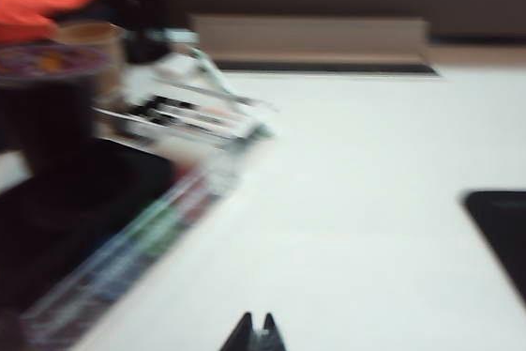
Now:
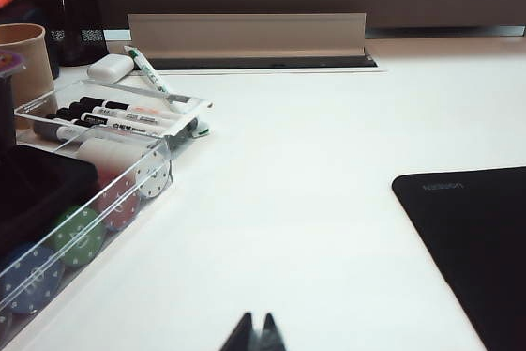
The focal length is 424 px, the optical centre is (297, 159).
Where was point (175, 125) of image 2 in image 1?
[242, 127]
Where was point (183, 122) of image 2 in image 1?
[249, 125]
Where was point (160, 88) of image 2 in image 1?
[226, 90]
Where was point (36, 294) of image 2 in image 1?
[119, 281]
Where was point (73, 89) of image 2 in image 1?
[145, 87]
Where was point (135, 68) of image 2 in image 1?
[202, 69]
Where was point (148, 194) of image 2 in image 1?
[217, 192]
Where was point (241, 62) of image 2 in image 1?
[300, 66]
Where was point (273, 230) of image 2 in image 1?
[338, 236]
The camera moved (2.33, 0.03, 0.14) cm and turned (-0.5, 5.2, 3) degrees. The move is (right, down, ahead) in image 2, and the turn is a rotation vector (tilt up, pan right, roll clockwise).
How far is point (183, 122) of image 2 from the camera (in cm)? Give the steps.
Same point in image 1: (249, 125)
Lens distortion: small
Corrected for the turn = (249, 125) rotated by (0.5, -5.2, -3) degrees = (208, 124)
Disparity in x = 208 − 183 = 25 px
Pixels from centre = 208 − 297 = -89 px
Depth = (focal length × move right − pixels from centre × move ahead) / disparity = (424 × 2.33 − (-89) × 0.14) / 25 = (987.92 − (-12.46)) / 25 = 1000.38 / 25 = 40.0 cm
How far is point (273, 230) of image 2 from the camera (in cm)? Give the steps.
Same point in image 1: (338, 236)
Lens distortion: small
Corrected for the turn = (338, 236) rotated by (0.5, -5.2, -3) degrees = (303, 231)
Disparity in x = 303 − 273 = 30 px
Pixels from centre = 303 − 297 = 6 px
Depth = (focal length × move right − pixels from centre × move ahead) / disparity = (424 × 2.33 − 6 × 0.14) / 30 = (987.92 − 0.84) / 30 = 987.08 / 30 = 32.9 cm
